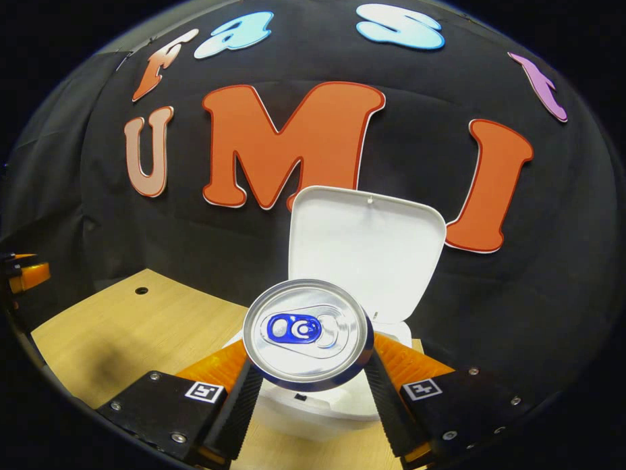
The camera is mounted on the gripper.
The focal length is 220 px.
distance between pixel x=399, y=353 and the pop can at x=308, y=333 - 6 cm.
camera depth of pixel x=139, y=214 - 53 cm.
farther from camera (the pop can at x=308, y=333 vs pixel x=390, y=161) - Pixel x=390, y=161.
